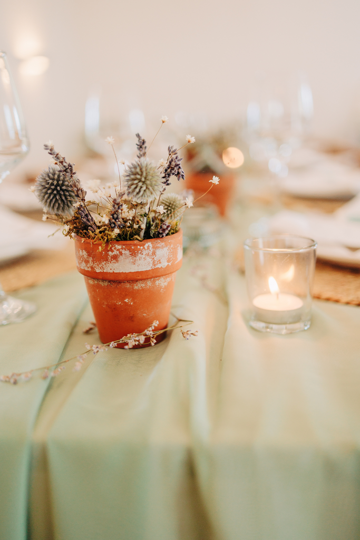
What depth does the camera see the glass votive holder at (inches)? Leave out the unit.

14.8

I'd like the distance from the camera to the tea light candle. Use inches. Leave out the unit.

14.3

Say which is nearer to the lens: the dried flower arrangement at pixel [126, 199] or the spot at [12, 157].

dried flower arrangement at pixel [126, 199]

